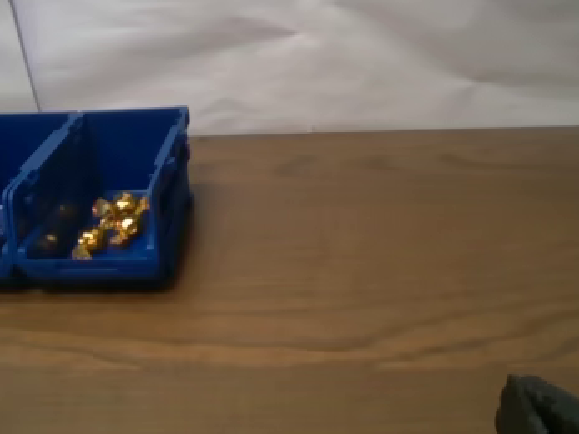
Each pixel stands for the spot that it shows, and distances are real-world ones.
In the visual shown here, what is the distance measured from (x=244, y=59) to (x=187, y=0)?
7.8cm

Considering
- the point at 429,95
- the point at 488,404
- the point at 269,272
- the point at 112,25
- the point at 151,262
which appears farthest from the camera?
the point at 429,95

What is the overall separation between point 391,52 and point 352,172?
0.425 feet

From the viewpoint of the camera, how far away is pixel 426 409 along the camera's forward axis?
303mm

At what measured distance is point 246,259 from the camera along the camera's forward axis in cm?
42.0

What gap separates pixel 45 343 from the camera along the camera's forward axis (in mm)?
343

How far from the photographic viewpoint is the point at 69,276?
0.37 m

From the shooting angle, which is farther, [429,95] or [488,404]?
[429,95]

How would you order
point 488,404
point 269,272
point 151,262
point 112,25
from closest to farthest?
point 488,404
point 151,262
point 269,272
point 112,25

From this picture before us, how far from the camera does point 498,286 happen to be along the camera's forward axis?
392 mm

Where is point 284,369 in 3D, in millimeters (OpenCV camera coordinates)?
(-4, 91, 326)

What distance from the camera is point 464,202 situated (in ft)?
1.61

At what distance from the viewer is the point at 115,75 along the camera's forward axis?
0.55m

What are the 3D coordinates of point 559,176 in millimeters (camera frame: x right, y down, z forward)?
(253, -39, 531)

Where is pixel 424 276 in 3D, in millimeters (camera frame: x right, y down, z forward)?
(97, 43, 403)

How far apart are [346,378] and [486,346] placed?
0.299 feet

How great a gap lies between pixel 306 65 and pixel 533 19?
227 millimetres

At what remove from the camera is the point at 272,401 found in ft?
1.00

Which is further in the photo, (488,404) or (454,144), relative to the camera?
(454,144)

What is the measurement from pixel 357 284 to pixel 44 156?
0.794 ft

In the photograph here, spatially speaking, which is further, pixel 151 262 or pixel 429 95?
pixel 429 95

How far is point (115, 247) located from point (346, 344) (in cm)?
19.9

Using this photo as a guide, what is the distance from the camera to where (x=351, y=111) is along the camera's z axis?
591 mm
